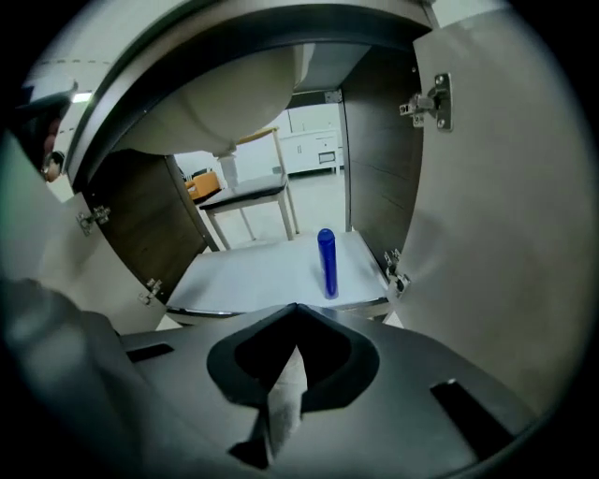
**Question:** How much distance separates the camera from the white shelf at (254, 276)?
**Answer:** The depth is 16.4 inches.

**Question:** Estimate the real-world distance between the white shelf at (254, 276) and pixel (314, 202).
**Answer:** Around 46.3 inches.

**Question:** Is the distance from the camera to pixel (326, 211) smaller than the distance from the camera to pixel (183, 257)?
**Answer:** nope

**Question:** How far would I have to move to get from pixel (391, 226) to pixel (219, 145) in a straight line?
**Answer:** Roughly 16.6 inches in a straight line.

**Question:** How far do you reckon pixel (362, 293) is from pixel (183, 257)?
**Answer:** ~25.9 inches

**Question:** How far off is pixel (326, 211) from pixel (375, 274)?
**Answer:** 37.7 inches or so.

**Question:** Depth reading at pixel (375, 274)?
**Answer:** Approximately 14.0 inches.

